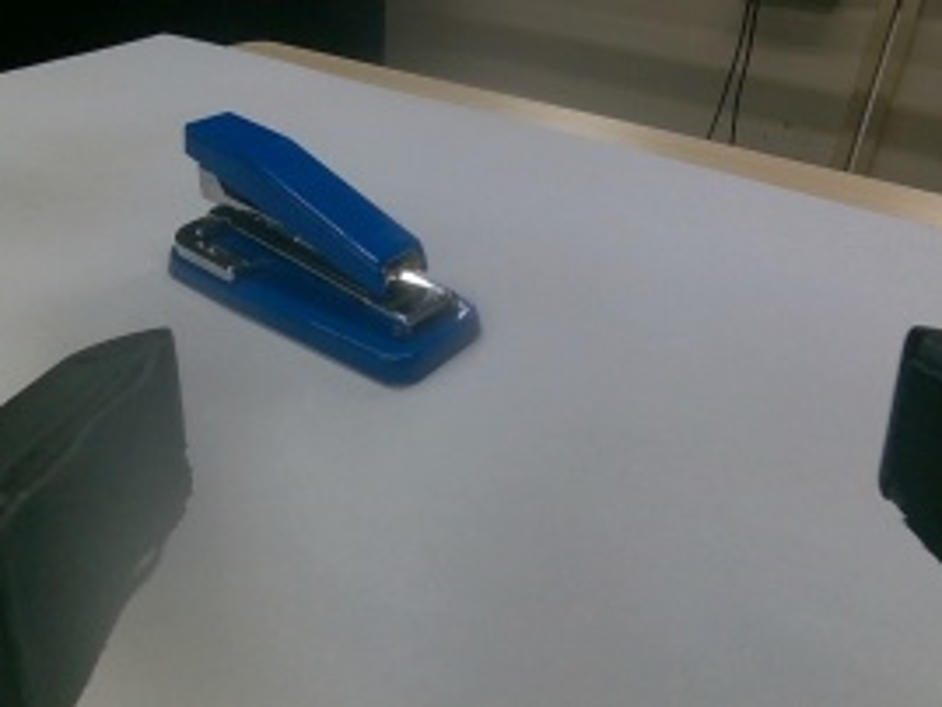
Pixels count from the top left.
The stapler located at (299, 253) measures 6 centimetres across.
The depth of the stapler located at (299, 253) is 28 centimetres.
